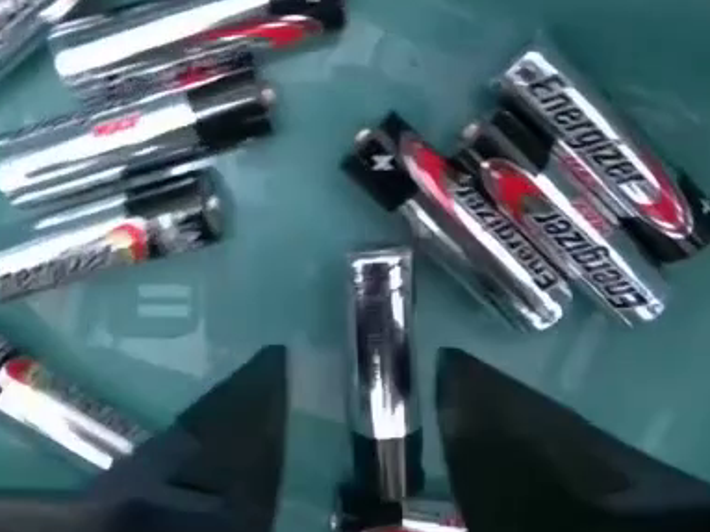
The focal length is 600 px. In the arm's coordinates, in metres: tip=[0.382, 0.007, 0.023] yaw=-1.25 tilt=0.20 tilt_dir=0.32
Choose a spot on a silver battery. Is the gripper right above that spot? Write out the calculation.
Silver battery: at (382, 351)
Going straight down, the gripper lands at: (364, 367)
Offset right in the picture ~ 0.003 m
Offset up in the picture ~ 0.003 m
Picture right, in the arm's axes = (cos(yaw), sin(yaw)) = (cos(-1.25), sin(-1.25)) = (0.315, -0.949)
Picture up, in the arm's axes = (-sin(yaw), cos(yaw)) = (0.949, 0.315)
Move = offset right * picture right + offset up * picture up = 0.003 * (0.315, -0.949) + 0.003 * (0.949, 0.315) = (0.004, -0.002) m
Target = tip + move = (0.382, 0.007) + (0.004, -0.002) = (0.386, 0.005) m
Length of the move = sqrt(0.004**2 + (-0.002)**2) = 0.004 m
Lined up (within 0.02 m)? 0.004 < 0.02, so yes
